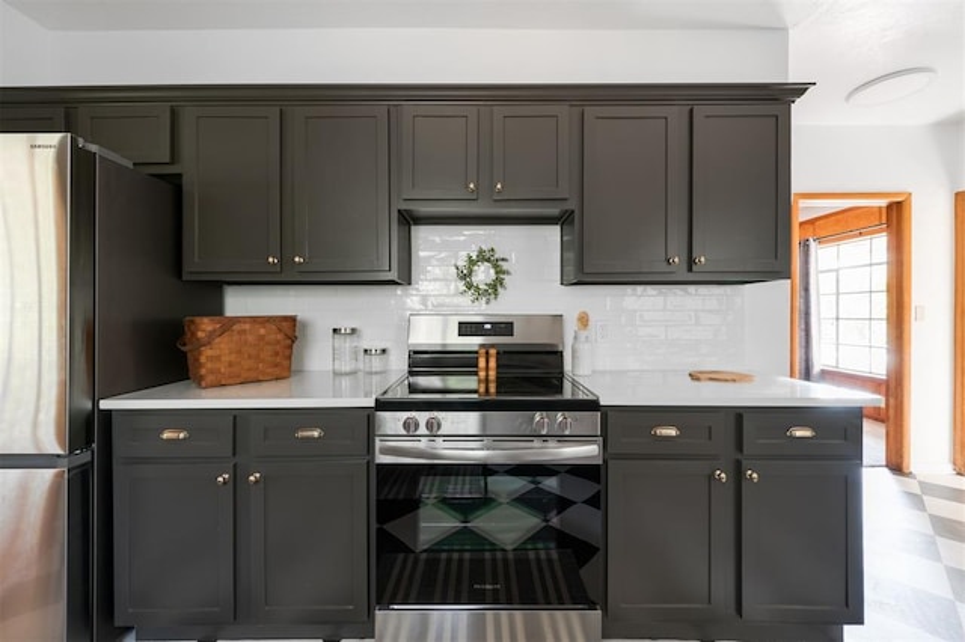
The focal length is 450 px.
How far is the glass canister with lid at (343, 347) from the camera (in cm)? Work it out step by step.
Opposite edges: (345, 326), (345, 374)
True span: about 24.7 cm
Apparent span = 374 - 326 = 48 px
Distance from the camera = focal length * true span / apparent span = 450 * 24.7 / 48 = 231.6 cm
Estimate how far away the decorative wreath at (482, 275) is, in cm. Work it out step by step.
Opposite edges: (484, 246), (484, 304)
True span: about 31.3 cm
Apparent span = 304 - 246 = 58 px
Distance from the camera = focal length * true span / apparent span = 450 * 31.3 / 58 = 242.8 cm
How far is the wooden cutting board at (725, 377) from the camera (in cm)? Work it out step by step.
Opposite edges: (688, 375), (754, 377)
True span: about 31.5 cm
Apparent span = sqrt((754 - 688)^2 + (377 - 375)^2) = 66 px
Distance from the camera = focal length * true span / apparent span = 450 * 31.5 / 66 = 214.8 cm
